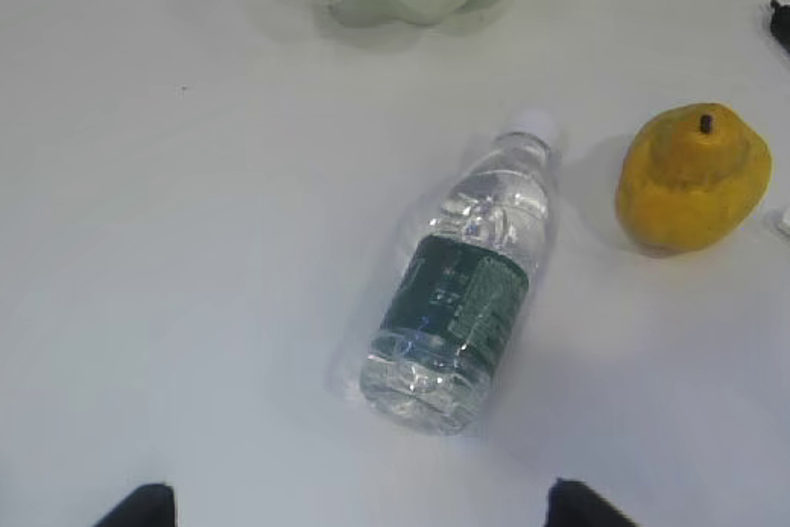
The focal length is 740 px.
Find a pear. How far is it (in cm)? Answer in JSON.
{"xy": [693, 178], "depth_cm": 35.0}
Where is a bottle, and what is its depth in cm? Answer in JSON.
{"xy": [458, 290], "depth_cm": 34.4}
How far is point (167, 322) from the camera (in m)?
0.417
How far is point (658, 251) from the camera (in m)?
0.406
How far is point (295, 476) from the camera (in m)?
0.378
